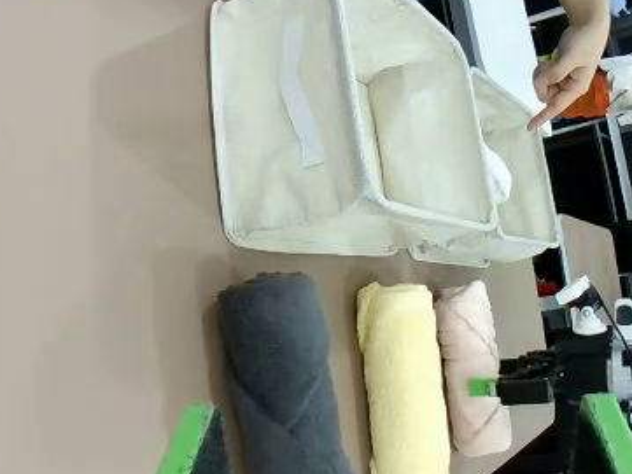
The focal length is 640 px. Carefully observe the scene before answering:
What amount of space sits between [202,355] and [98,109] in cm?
18.7

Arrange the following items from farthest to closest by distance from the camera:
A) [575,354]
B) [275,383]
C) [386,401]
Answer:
1. [575,354]
2. [386,401]
3. [275,383]

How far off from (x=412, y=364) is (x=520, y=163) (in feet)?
1.579

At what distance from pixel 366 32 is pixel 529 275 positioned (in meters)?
0.718

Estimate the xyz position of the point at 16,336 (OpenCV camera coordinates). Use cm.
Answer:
(-17.0, 5.5, 33.0)

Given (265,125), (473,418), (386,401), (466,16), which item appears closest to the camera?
(265,125)

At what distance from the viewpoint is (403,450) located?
56.5 centimetres

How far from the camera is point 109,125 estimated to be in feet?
1.367

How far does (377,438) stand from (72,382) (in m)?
0.322

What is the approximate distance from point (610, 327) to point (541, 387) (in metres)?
0.107

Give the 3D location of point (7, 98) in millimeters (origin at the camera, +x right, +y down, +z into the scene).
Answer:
(-189, -83, 351)

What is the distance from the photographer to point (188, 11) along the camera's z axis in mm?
504

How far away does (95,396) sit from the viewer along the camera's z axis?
366mm

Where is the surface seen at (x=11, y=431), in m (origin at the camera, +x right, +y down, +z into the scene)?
(-0.171, 0.105, 0.314)

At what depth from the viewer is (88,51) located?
410 mm

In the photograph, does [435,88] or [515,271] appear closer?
[435,88]

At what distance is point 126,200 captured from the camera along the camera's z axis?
1.376ft

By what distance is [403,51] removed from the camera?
25.85 inches

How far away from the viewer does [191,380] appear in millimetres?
436

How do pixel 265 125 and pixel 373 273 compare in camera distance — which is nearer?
pixel 265 125

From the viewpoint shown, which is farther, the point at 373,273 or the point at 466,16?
the point at 466,16

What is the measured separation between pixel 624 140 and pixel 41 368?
4.663 metres

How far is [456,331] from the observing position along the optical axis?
28.79 inches
